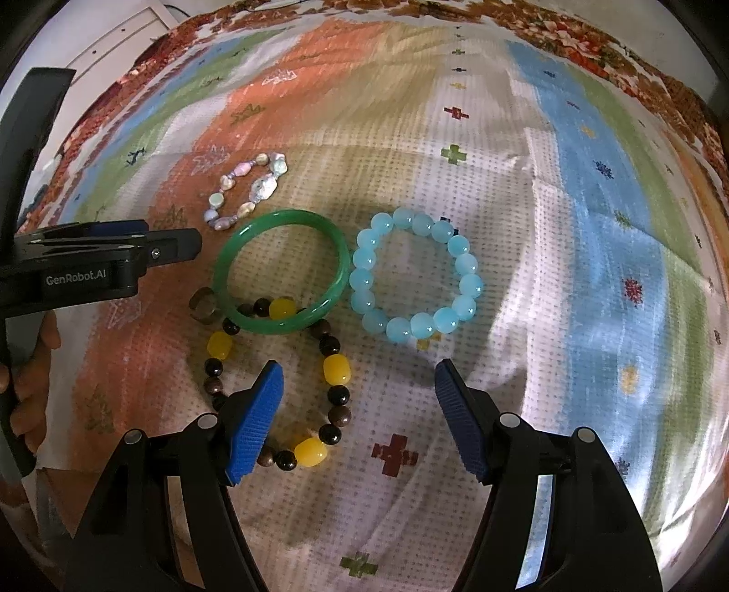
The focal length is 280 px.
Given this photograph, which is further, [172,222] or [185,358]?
[172,222]

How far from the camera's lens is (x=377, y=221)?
0.144 metres

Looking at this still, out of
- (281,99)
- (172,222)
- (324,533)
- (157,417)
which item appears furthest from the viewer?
(281,99)

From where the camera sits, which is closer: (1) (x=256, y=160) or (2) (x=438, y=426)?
(2) (x=438, y=426)

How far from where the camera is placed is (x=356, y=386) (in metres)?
0.121

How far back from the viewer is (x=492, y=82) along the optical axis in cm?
19.9

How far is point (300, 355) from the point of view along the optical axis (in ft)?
0.420

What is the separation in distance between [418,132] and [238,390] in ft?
0.642

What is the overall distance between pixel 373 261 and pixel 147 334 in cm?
14.5

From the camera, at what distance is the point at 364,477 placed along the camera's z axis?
0.105m

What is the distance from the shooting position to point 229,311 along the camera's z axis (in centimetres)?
12.8

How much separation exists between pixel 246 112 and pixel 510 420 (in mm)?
302

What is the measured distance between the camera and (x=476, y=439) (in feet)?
0.220

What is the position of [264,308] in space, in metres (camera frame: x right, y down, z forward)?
(-0.049, 0.005, 0.135)

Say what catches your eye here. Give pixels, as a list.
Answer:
- brown-and-yellow bracelet (336, 370)
- green bangle (283, 270)

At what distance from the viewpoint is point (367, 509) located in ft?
0.321

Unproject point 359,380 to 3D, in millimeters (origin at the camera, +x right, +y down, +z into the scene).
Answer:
(-2, 37, 122)

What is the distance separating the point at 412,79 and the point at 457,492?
0.316 metres
